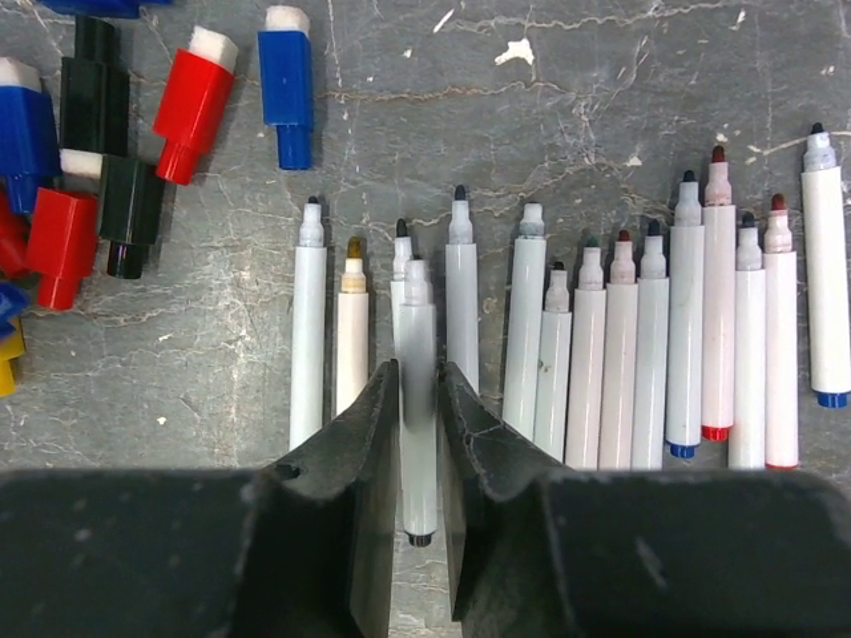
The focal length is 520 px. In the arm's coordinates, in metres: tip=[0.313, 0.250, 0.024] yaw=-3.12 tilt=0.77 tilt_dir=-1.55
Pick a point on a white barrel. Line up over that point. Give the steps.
White barrel: at (589, 302)
Spot straight below the gripper: (419, 379)
Error right in the picture ~ 0.049 m
Error up in the picture ~ 0.022 m
Picture right, in the arm's axes = (cos(yaw), sin(yaw)) = (cos(-3.12), sin(-3.12)) = (-1.000, -0.022)
Picture up, in the arm's axes = (-sin(yaw), cos(yaw)) = (0.022, -1.000)
Move = error right * picture right + error up * picture up = 0.049 * (-1.000, -0.022) + 0.022 * (0.022, -1.000) = (-0.049, -0.023) m
Goal = tip + move = (0.313, 0.250) + (-0.049, -0.023) = (0.264, 0.227) m
Length of the move = sqrt((-0.049)**2 + (-0.023)**2) = 0.054 m
Lined up to begin with (within 0.02 m)? 0.054 >= 0.02, so no
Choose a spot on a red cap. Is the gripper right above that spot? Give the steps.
Red cap: at (63, 238)
Spot straight below the gripper: (419, 379)
Error right in the picture ~ -0.098 m
Error up in the picture ~ 0.040 m
Picture right, in the arm's axes = (cos(yaw), sin(yaw)) = (cos(-3.12), sin(-3.12)) = (-1.000, -0.022)
Picture up, in the arm's axes = (-sin(yaw), cos(yaw)) = (0.022, -1.000)
Move = error right * picture right + error up * picture up = -0.098 * (-1.000, -0.022) + 0.040 * (0.022, -1.000) = (0.099, -0.038) m
Goal = tip + move = (0.313, 0.250) + (0.099, -0.038) = (0.412, 0.212) m
Length of the move = sqrt(0.099**2 + (-0.038)**2) = 0.106 m
Lined up (within 0.02 m)? 0.106 >= 0.02, so no
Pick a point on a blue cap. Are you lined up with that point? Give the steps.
Blue cap: at (829, 399)
Spot straight below the gripper: (419, 379)
Error right in the picture ~ 0.126 m
Error up in the picture ~ -0.009 m
Picture right, in the arm's axes = (cos(yaw), sin(yaw)) = (cos(-3.12), sin(-3.12)) = (-1.000, -0.022)
Picture up, in the arm's axes = (-sin(yaw), cos(yaw)) = (0.022, -1.000)
Move = error right * picture right + error up * picture up = 0.126 * (-1.000, -0.022) + (-0.009) * (0.022, -1.000) = (-0.126, 0.006) m
Goal = tip + move = (0.313, 0.250) + (-0.126, 0.006) = (0.187, 0.256) m
Length of the move = sqrt((-0.126)**2 + 0.006**2) = 0.126 m
Lined up (within 0.02 m)? 0.126 >= 0.02, so no
